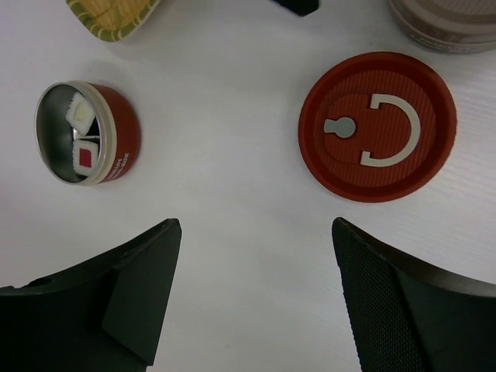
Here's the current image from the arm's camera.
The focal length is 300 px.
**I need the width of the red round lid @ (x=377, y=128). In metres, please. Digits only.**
0.112

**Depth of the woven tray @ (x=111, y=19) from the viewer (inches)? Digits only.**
12.4

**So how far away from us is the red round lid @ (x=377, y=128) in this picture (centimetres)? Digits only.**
23.1

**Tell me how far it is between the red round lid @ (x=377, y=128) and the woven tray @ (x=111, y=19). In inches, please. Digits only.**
11.4

